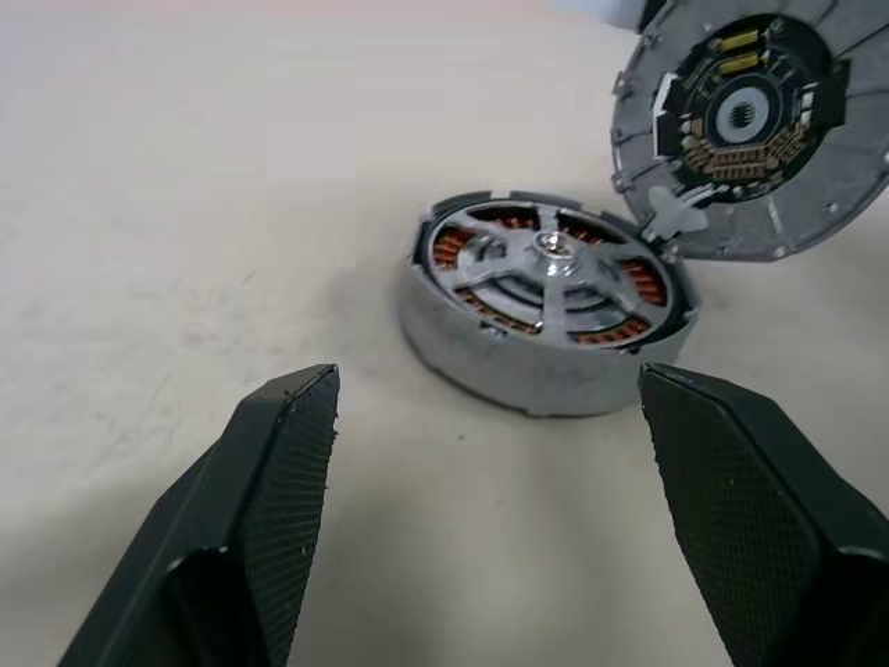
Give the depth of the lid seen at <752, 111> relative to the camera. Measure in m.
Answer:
roughly 0.165 m
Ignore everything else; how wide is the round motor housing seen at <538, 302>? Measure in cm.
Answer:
roughly 9.0 cm
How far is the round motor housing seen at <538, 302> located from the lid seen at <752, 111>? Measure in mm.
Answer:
roughly 88 mm
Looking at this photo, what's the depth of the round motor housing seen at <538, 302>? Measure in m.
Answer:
roughly 0.171 m
